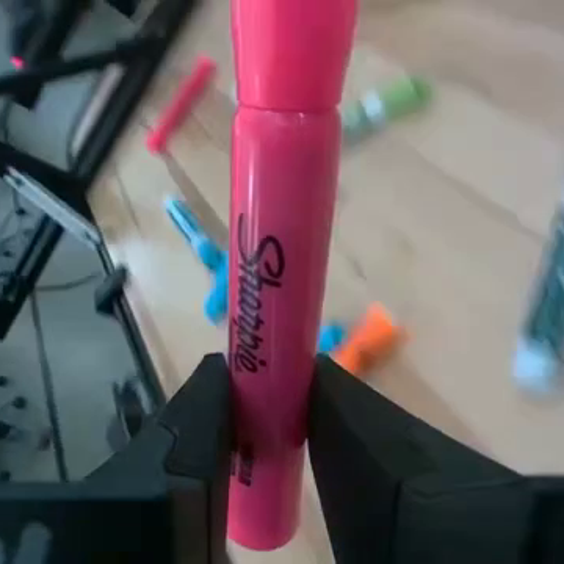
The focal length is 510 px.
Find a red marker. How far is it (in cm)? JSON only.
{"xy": [190, 91], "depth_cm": 55.4}
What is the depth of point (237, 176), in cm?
7.7
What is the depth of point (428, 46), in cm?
33.8
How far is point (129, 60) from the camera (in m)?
0.639
